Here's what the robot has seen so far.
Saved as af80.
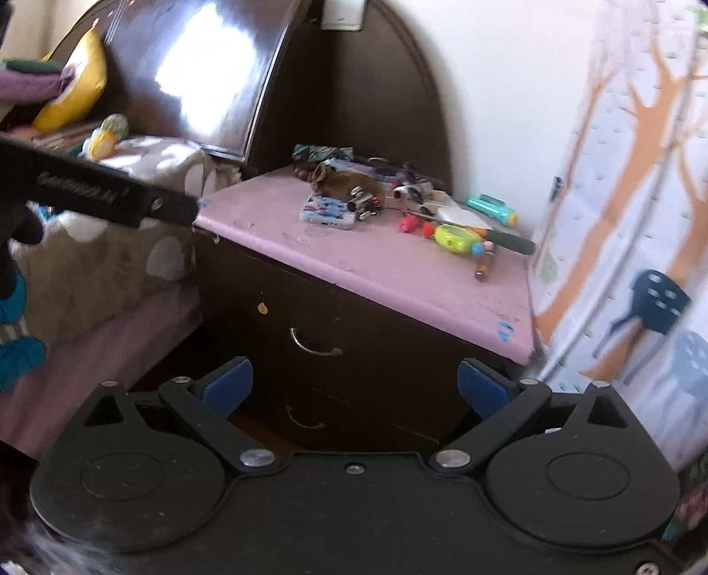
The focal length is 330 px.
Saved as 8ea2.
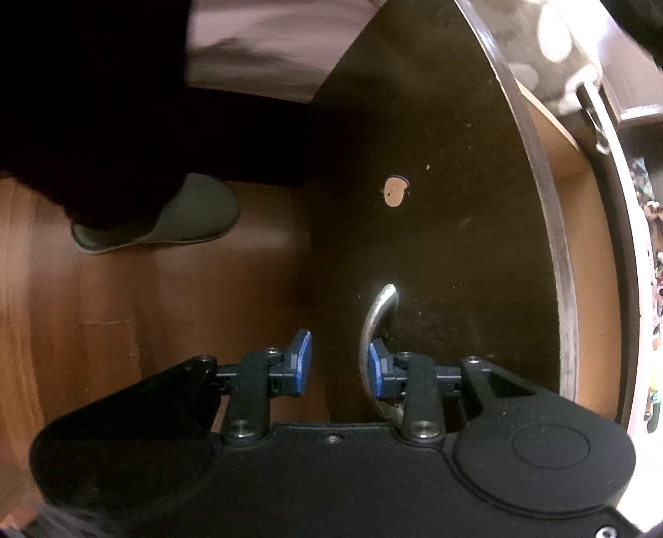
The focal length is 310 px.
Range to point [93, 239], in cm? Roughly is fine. 33 cm
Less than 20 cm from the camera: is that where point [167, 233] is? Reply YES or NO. NO
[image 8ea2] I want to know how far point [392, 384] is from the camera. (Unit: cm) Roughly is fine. 9 cm
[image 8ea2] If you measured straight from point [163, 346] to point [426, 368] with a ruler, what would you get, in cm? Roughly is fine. 41 cm
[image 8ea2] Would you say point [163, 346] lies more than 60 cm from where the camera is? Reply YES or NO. NO
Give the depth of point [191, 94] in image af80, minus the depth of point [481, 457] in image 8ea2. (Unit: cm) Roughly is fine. 49 cm
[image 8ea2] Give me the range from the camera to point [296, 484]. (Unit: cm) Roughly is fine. 4 cm
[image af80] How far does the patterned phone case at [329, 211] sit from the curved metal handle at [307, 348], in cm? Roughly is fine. 19 cm
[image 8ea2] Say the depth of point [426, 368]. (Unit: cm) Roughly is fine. 9 cm
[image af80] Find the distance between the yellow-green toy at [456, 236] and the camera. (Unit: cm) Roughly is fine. 41 cm
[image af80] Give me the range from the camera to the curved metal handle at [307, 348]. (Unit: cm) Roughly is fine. 42 cm
